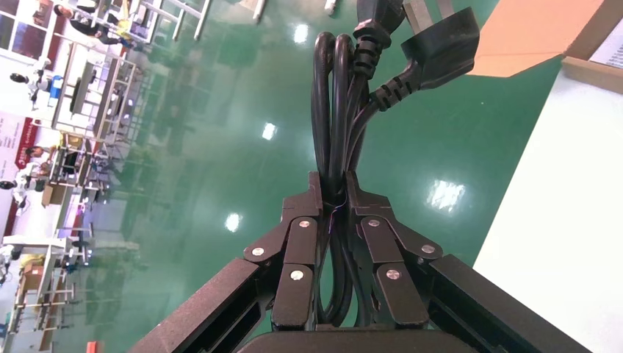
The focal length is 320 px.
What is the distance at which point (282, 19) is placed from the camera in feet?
7.391
